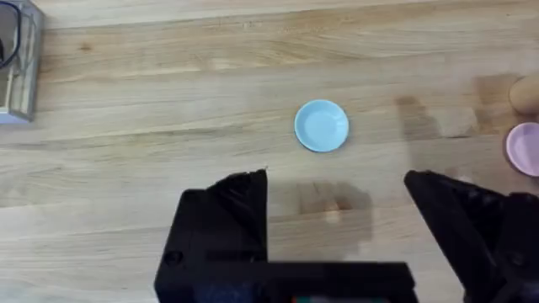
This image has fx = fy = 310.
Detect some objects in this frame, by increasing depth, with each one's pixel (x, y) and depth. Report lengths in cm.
1. pink plate: [522, 142]; 45.2 cm
2. clear plastic box: [18, 79]; 45.7 cm
3. light blue plate: [321, 125]; 45.8 cm

